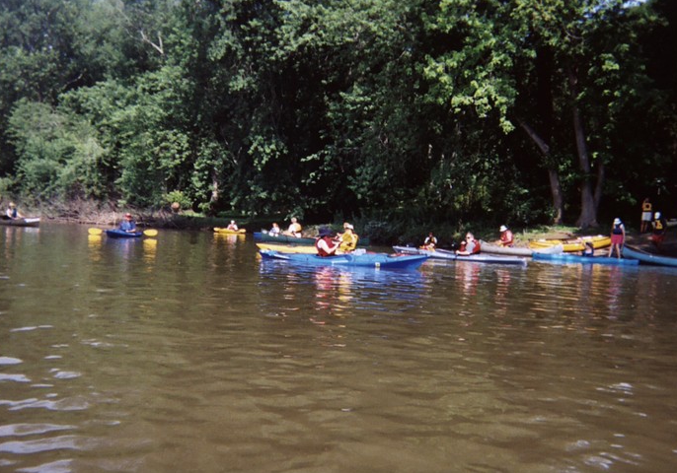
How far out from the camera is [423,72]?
96.0 ft

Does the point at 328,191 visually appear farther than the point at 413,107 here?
Yes

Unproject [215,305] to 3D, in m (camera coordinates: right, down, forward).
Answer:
(-2.13, 1.21, 11.93)

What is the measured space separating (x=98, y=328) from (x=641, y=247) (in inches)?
950

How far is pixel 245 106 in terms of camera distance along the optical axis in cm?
3884

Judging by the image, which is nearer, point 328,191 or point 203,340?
point 203,340

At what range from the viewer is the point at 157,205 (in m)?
44.5

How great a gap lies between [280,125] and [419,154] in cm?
983

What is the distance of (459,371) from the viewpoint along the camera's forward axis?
7804mm

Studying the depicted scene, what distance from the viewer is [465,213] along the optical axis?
111ft

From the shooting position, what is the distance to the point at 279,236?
109 feet

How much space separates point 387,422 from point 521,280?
1339 cm

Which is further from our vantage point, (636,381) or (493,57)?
(493,57)

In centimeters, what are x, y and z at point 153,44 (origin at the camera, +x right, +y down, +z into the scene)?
(-1416, -1469, 5272)

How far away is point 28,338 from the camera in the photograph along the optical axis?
8692 millimetres

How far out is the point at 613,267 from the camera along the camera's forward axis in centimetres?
2369

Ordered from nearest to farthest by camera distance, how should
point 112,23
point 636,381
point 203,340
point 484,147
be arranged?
point 636,381 → point 203,340 → point 484,147 → point 112,23

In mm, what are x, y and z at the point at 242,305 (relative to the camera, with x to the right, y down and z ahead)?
(-1684, 1218, 12029)

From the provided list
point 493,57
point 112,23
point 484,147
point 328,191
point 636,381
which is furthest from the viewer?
point 112,23

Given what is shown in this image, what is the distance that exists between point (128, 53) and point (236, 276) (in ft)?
148

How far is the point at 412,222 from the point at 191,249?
12088 mm

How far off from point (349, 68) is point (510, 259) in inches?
705

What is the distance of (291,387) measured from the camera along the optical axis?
6.89m
